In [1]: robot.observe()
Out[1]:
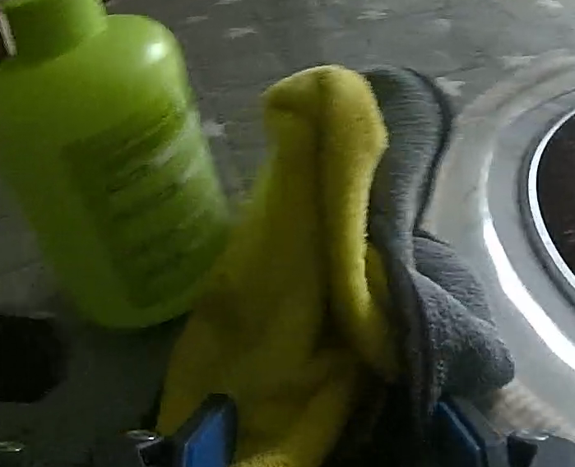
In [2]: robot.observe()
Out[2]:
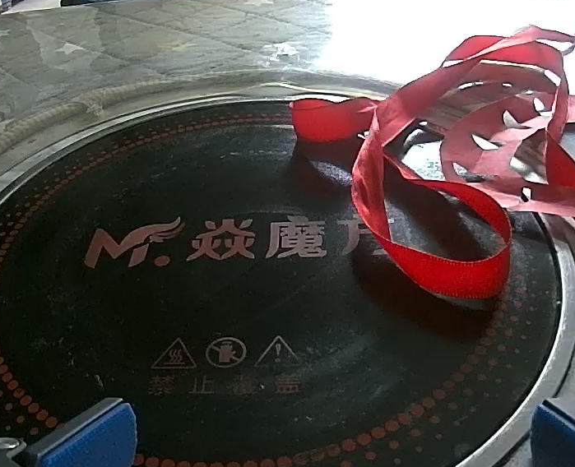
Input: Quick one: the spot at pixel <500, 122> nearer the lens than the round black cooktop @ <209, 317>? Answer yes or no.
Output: no
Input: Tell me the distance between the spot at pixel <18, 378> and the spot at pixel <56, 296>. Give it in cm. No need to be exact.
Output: about 4 cm
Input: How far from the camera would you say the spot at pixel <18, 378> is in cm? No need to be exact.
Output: about 17 cm
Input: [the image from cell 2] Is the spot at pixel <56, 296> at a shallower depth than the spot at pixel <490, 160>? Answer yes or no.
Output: yes
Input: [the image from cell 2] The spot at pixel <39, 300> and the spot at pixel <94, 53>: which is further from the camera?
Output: the spot at pixel <94, 53>
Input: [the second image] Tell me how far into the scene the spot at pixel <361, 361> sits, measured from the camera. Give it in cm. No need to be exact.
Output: about 17 cm
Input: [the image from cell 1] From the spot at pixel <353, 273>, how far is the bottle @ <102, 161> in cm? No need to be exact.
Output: about 8 cm
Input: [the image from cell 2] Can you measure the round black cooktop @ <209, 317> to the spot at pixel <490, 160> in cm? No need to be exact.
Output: about 13 cm
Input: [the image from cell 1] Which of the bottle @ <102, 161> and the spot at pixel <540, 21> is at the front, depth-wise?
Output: the bottle @ <102, 161>
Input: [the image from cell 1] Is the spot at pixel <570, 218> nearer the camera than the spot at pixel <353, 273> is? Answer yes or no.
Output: no
